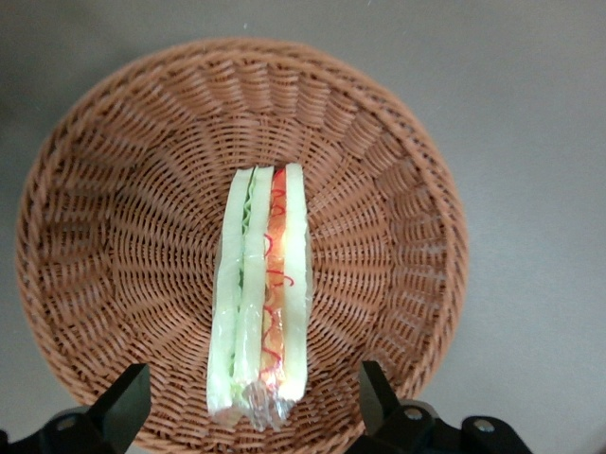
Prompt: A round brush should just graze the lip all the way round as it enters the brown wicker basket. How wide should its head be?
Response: approx. 10.3 inches

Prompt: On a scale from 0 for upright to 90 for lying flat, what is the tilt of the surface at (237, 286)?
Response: approx. 51 degrees

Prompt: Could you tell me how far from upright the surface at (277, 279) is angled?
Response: approx. 60 degrees

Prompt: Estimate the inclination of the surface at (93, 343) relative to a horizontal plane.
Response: approx. 58 degrees

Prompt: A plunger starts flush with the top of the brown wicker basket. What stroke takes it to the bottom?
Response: approx. 2.0 inches

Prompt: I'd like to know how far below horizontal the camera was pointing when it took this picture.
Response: approx. 83 degrees

